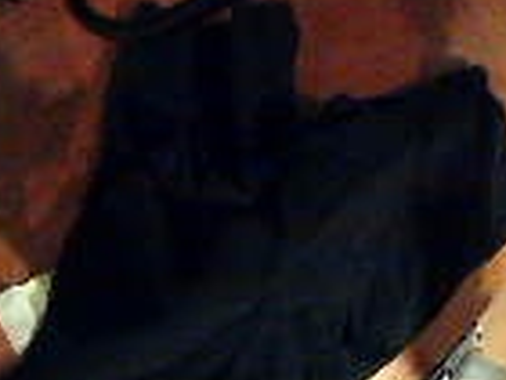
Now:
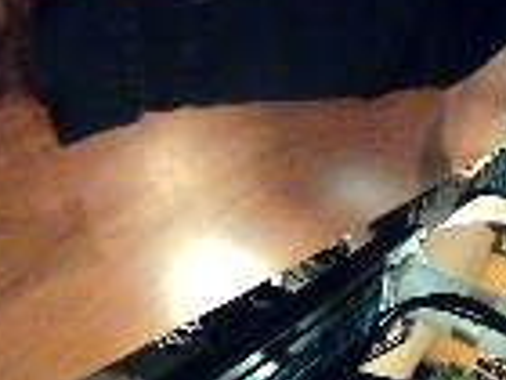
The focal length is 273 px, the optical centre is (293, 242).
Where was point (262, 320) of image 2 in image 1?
out of view
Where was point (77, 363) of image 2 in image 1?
out of view
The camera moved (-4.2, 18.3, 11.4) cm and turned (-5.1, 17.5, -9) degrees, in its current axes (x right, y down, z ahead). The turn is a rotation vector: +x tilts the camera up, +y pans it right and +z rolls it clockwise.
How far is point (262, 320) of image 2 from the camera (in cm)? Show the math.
Match in image 1: out of view, so can't triangulate
Depth: about 31.3 cm
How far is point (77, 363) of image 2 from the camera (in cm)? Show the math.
Match in image 1: out of view, so can't triangulate
Depth: about 10.6 cm
